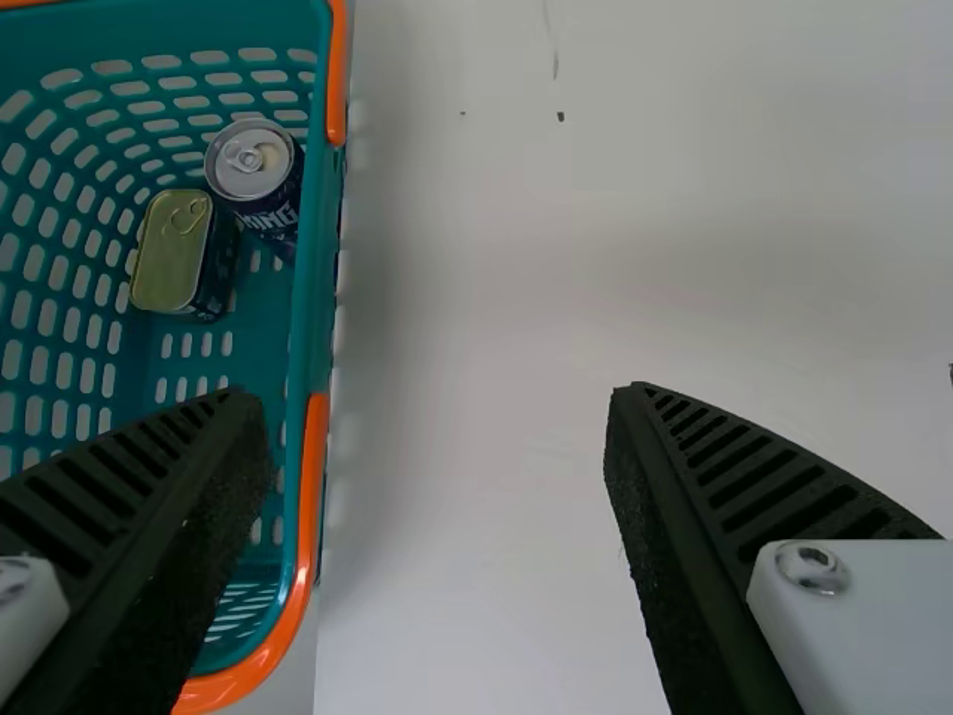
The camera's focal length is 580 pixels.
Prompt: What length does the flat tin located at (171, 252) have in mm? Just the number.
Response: 102

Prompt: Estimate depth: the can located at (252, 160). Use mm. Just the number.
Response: 336

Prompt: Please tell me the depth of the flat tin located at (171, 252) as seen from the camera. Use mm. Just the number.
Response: 445

